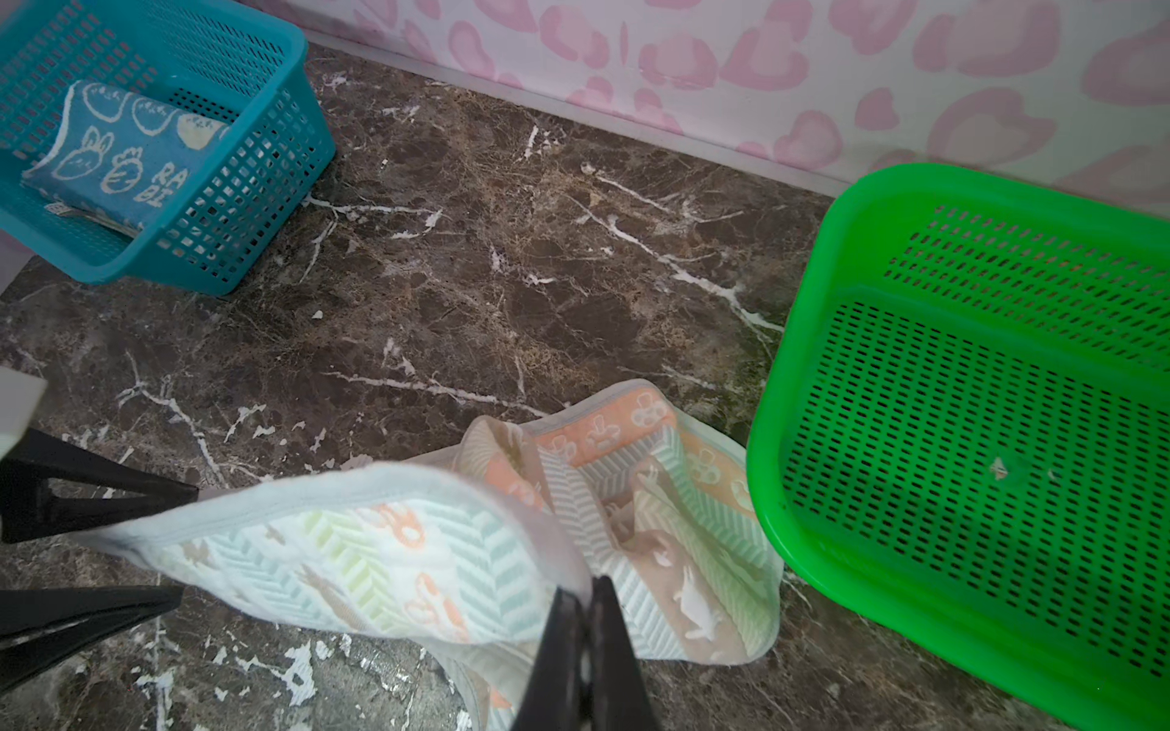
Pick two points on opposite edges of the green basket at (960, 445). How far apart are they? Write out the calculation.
True size ~ 26.8 cm
Edge pixels: (959, 169), (959, 665)
Size in pixels = 665 - 169 = 496 px
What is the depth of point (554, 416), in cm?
34.7
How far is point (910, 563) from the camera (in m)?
0.285
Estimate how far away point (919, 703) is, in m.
0.269
